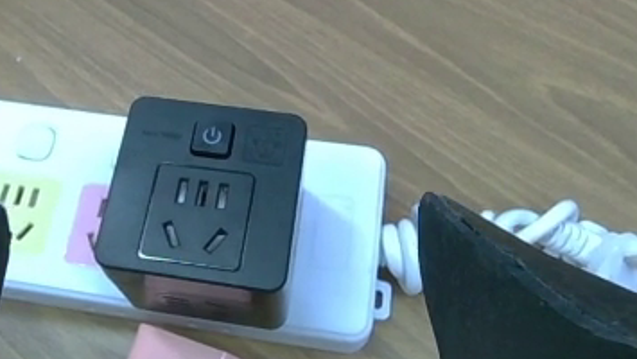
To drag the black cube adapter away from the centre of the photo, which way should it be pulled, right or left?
Left
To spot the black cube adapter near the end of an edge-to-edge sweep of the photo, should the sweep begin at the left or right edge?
Right
